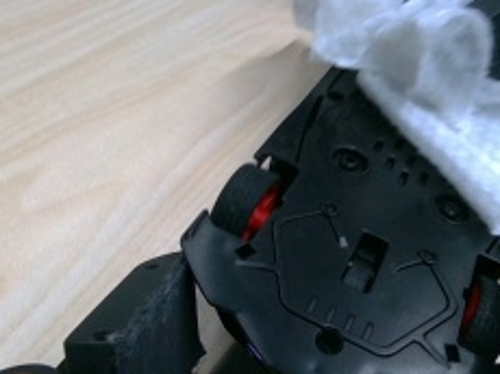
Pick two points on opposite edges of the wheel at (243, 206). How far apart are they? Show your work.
Real span ≈ 1.3 cm
Endpoints: (229, 230), (264, 173)
Span in the image = sqrt((264 - 229)^2 + (230 - 173)^2) = 67 px
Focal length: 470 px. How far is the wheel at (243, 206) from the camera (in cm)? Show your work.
Depth = focal length * real span / span in the image = 470 * 1.3 / 67 = 9.1 cm
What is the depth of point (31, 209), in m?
0.130
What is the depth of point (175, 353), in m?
0.080
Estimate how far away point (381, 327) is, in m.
0.081
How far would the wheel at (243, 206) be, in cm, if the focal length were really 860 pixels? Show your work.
Depth = focal length * real span / span in the image = 860 * 1.3 / 67 = 16.7 cm
